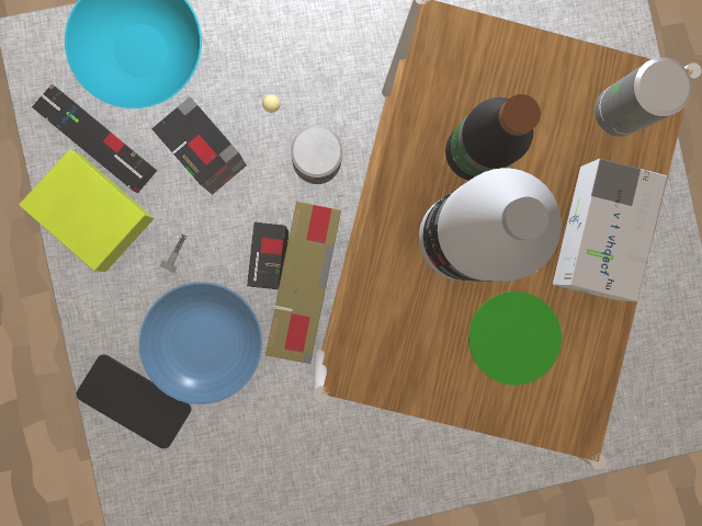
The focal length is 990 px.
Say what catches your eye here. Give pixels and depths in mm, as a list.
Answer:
- box (610, 230): 930 mm

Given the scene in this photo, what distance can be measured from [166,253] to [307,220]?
1.191 feet

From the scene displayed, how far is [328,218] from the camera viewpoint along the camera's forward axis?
1209 mm

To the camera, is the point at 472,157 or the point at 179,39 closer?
the point at 472,157

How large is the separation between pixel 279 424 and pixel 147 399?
7.84 inches

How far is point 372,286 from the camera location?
39.06 inches

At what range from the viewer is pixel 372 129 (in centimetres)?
150.5

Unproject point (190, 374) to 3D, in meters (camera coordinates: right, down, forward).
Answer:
(-0.240, 0.167, 1.483)

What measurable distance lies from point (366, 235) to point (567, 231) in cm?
20.3

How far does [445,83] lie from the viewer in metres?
0.998

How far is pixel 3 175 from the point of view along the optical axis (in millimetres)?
2361

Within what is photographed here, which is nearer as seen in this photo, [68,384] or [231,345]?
[231,345]

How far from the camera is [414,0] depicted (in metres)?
1.004

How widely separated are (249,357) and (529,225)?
851mm

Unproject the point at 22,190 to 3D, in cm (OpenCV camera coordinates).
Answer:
(-77.8, -17.3, 236.2)

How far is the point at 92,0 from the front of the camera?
1.448 meters

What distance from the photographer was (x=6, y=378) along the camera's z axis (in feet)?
7.719
